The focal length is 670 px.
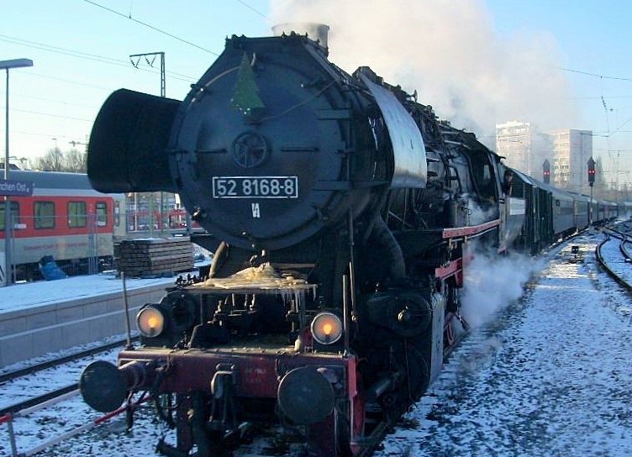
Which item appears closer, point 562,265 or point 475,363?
point 475,363

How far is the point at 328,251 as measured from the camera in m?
5.48

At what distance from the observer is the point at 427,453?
5161mm

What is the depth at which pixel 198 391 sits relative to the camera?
4.89 meters

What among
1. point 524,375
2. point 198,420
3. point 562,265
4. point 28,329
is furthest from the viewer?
point 562,265

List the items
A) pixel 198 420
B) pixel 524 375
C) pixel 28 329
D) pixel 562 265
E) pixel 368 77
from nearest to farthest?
pixel 198 420, pixel 368 77, pixel 524 375, pixel 28 329, pixel 562 265

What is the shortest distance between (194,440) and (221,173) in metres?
2.07

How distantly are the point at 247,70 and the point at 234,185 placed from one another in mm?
927

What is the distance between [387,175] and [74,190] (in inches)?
737

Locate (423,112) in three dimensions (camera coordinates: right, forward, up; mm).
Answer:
(1295, 8040, 1407)

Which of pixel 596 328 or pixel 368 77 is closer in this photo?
pixel 368 77

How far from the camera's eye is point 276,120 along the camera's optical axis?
5.33m

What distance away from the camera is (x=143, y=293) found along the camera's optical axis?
1181 centimetres

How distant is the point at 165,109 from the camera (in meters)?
6.11

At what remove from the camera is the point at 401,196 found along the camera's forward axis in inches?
255

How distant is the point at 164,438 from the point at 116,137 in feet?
8.55

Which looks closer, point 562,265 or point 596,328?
point 596,328

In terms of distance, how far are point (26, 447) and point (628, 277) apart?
15.4m

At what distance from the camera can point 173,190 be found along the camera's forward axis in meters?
6.01

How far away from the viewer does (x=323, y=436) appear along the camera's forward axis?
480 centimetres

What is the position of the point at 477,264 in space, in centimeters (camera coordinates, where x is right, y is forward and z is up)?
(235, 970, -52)

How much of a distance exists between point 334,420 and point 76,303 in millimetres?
6827

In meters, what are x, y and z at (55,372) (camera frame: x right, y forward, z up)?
(-3.19, 8.30, -1.76)
